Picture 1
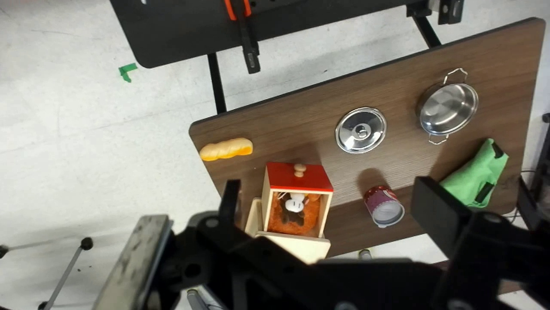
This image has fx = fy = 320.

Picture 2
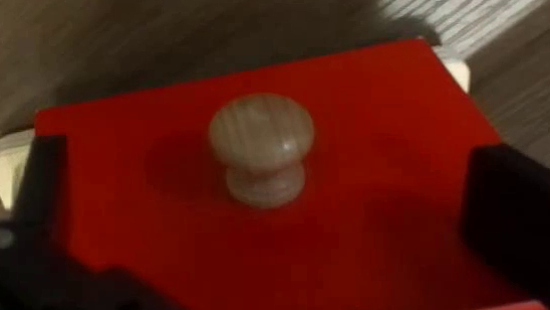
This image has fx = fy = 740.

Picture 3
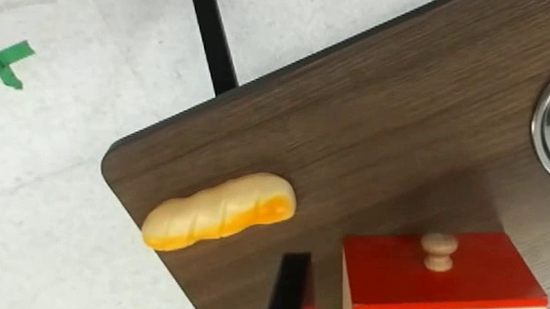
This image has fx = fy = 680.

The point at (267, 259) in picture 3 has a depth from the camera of four hundred eighty-two millimetres.
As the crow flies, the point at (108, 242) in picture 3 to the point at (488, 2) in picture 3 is one thousand ninety-four millimetres.
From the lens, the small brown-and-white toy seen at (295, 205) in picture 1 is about six hundred five millimetres away.
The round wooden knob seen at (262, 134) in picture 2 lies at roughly one hundred seventy-four millimetres from the camera.
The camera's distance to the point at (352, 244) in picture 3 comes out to four hundred sixty-one millimetres.
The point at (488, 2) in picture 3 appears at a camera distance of four hundred three millimetres.
